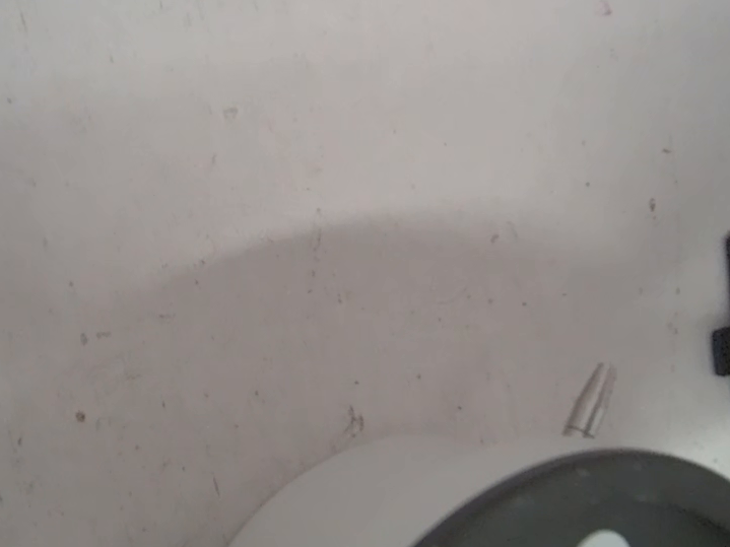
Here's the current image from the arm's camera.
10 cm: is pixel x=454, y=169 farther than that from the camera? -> yep
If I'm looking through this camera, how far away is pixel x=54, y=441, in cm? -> approx. 11.0 cm
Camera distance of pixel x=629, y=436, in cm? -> approx. 19.0 cm
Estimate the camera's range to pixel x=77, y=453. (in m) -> approx. 0.112 m
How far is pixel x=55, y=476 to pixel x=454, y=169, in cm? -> approx. 10.1 cm
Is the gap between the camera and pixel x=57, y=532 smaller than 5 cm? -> nope
